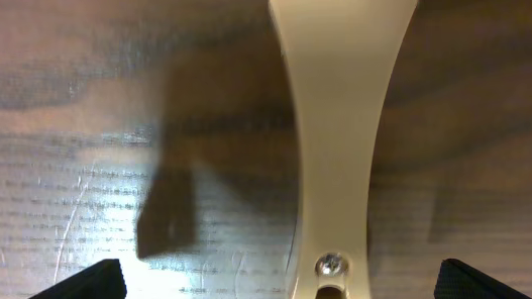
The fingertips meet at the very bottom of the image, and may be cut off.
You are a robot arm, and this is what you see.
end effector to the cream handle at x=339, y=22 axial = 0.01 m
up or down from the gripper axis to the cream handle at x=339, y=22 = up
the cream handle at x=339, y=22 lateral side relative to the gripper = right
